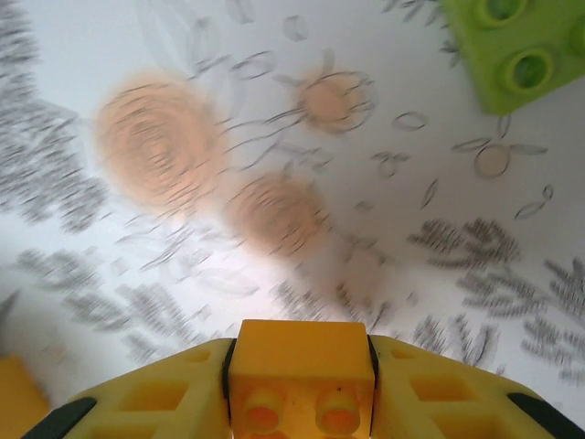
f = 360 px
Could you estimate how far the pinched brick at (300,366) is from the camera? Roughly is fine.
It's roughly 8 cm from the lens.
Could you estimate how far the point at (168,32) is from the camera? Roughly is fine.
It's roughly 10 cm from the lens.
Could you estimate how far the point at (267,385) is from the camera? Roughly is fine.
It's roughly 8 cm from the lens.
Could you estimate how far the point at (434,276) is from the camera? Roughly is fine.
It's roughly 11 cm from the lens.
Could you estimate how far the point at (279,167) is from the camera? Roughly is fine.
It's roughly 11 cm from the lens.
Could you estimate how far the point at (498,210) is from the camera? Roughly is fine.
It's roughly 10 cm from the lens.
